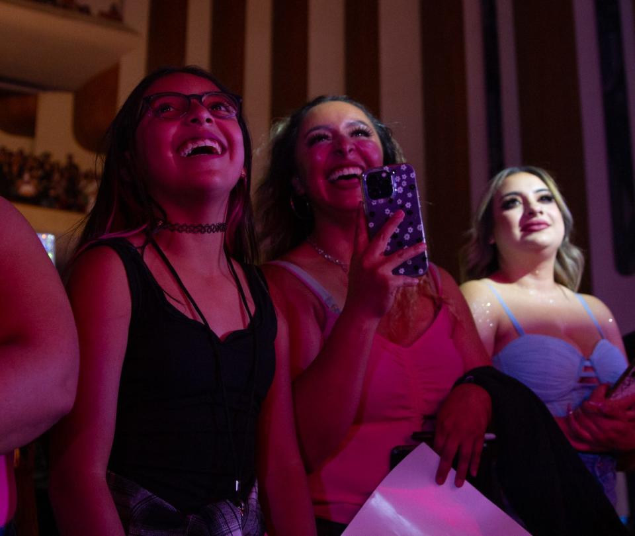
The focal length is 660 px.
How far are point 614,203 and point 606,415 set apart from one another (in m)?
1.17

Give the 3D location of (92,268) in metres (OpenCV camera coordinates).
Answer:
(-0.22, 0.00, 0.65)

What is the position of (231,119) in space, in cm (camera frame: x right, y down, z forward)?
(-10, -18, 79)

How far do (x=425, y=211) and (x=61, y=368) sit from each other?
7.66 feet

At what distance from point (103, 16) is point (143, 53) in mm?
247

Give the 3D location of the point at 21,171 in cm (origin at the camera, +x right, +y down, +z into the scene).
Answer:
(-149, -48, 332)

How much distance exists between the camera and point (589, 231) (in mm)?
2186

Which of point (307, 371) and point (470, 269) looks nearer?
point (307, 371)

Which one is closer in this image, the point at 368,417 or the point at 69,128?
the point at 368,417

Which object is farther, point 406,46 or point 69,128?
point 69,128

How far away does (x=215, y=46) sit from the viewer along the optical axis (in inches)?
127

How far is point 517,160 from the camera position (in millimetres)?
2504

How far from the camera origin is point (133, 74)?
3258 millimetres

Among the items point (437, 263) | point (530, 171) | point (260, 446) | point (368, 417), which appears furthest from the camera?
point (437, 263)

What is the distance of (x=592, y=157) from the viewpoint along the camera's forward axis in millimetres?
2199

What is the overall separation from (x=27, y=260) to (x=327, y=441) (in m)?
0.43

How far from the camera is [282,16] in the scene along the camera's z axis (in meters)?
3.13

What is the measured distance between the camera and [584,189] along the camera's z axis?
2195 mm

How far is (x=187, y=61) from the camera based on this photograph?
321 cm

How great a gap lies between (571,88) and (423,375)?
174 cm

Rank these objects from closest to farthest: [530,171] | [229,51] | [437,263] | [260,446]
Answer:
1. [260,446]
2. [530,171]
3. [437,263]
4. [229,51]

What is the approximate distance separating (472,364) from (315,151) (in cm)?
42

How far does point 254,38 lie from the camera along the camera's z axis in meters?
3.14
